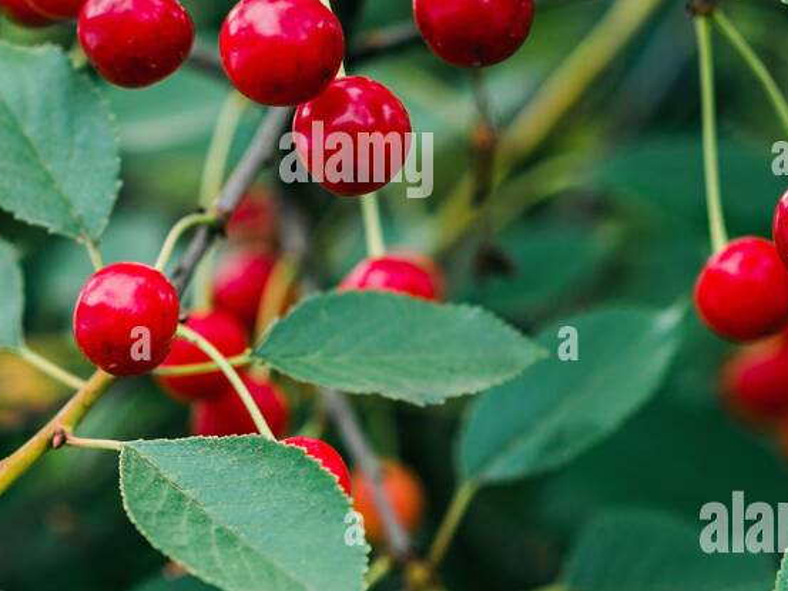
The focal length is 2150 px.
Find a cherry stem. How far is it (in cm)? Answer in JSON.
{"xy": [708, 134], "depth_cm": 34.3}
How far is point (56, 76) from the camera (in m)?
0.315
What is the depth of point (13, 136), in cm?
31.3
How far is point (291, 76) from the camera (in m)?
0.276
